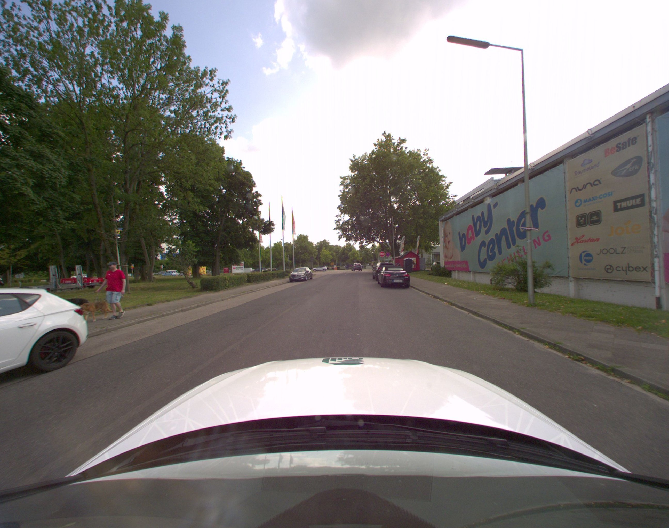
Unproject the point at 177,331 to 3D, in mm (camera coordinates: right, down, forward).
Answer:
(-4171, 1763, 6457)

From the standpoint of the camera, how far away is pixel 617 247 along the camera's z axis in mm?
10581

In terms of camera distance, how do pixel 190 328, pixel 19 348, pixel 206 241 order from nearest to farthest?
pixel 19 348
pixel 190 328
pixel 206 241

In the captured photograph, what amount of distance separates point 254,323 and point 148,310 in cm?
610

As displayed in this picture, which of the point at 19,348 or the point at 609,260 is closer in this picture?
the point at 19,348

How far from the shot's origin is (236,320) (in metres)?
7.45

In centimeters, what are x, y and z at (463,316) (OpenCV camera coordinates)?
(357, 154, 718)

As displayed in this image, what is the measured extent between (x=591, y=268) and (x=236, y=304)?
16556 mm

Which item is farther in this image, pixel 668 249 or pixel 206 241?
pixel 206 241

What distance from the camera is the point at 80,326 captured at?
4.57 meters

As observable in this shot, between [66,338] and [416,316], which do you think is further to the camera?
[416,316]

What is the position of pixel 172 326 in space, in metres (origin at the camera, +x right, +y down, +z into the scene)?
(-4.76, 1.81, 7.14)

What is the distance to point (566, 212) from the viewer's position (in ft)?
43.3

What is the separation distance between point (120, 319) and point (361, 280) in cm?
1735

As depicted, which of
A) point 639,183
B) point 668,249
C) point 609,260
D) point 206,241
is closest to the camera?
point 668,249

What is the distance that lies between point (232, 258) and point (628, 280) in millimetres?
42217

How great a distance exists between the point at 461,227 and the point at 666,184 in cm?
1744

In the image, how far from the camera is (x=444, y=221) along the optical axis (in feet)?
104

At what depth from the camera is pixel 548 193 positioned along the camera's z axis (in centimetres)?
1426

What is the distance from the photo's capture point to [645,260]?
9.61 meters

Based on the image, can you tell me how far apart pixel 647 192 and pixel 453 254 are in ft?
62.7

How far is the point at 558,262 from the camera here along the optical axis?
45.1 ft

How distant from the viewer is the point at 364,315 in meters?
7.33
